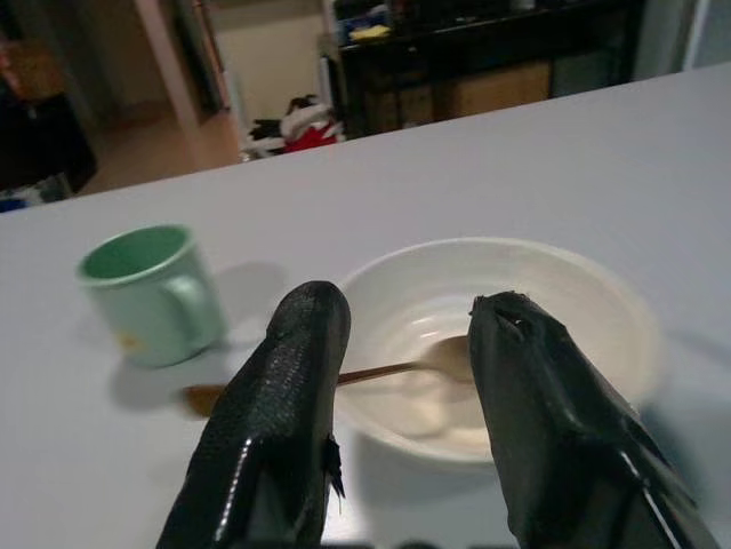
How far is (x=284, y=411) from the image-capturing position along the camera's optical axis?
0.200 feet

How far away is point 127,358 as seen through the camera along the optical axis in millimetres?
352

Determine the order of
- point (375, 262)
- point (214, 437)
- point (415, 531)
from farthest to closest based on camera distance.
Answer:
1. point (375, 262)
2. point (415, 531)
3. point (214, 437)

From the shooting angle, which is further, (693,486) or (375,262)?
(375,262)

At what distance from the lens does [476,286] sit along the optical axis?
29.9 centimetres

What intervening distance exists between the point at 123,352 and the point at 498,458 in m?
0.347

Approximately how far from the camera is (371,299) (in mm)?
294

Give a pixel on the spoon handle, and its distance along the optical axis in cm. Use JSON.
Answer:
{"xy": [377, 372], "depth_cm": 23.7}

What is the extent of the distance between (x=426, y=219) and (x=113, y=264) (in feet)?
0.933

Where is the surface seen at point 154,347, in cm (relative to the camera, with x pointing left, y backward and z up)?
(15.2, -32.8, -5.1)

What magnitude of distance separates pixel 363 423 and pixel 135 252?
0.827 ft

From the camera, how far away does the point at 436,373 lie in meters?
0.267

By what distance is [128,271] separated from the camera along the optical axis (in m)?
0.358

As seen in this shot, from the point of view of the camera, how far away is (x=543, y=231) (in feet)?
1.393

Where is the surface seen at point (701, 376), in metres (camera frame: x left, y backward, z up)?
(-0.190, -0.267, -0.059)

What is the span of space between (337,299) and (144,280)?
0.823 ft

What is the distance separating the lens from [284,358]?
0.068 m

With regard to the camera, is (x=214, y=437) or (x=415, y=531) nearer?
(x=214, y=437)
